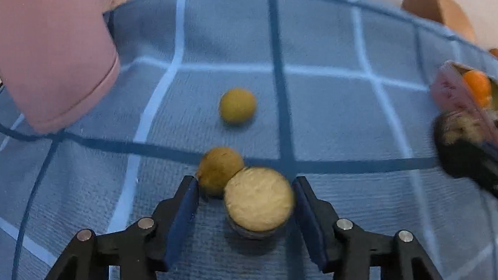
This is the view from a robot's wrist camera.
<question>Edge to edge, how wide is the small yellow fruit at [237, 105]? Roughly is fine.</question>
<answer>about 3 cm</answer>
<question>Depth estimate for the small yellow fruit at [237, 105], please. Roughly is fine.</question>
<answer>about 15 cm</answer>
